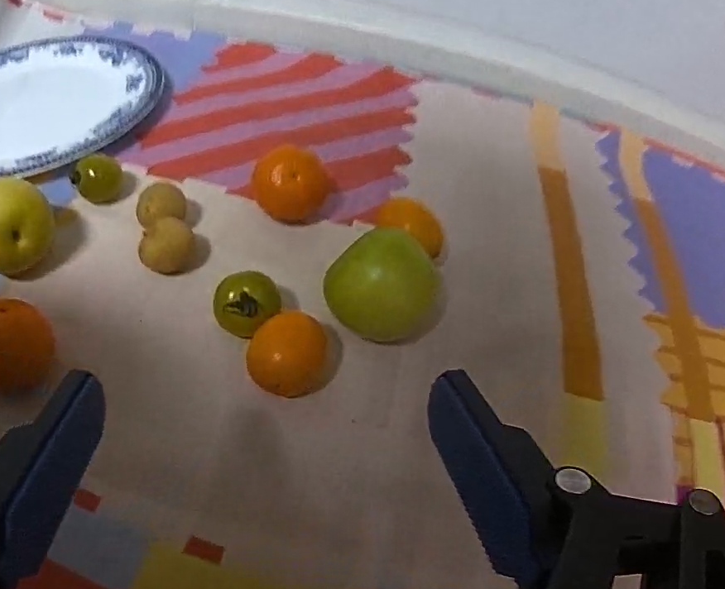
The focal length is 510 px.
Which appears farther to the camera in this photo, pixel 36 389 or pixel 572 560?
pixel 36 389

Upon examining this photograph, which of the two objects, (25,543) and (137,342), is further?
(137,342)

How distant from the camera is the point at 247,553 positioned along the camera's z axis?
0.166 meters

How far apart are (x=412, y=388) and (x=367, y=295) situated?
0.160 ft

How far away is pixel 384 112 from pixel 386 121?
1.4 centimetres

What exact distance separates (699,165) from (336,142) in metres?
0.353

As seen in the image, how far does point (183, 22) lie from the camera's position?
15.54 inches

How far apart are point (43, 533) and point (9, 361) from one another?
0.125 meters

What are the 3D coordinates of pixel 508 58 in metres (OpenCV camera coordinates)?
(0.130, -0.191, 0.383)

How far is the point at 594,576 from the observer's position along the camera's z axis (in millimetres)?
61

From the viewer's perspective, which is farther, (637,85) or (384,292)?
(637,85)

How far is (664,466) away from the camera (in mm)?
219

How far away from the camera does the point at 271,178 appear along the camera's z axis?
0.846ft

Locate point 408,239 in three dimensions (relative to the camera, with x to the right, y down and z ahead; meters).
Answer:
(0.020, -0.023, 0.221)

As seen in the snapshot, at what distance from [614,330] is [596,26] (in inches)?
10.15

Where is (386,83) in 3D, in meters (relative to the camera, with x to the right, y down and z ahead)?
(0.024, -0.171, 0.394)

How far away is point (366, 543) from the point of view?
17.7 centimetres

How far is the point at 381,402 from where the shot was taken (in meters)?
0.219

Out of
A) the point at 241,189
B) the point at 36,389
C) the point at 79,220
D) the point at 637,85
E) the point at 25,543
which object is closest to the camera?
the point at 25,543

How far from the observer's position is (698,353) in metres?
0.272

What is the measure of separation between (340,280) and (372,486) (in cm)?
8.7

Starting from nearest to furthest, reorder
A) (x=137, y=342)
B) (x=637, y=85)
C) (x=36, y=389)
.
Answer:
1. (x=36, y=389)
2. (x=137, y=342)
3. (x=637, y=85)

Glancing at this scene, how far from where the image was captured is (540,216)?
32.5 cm
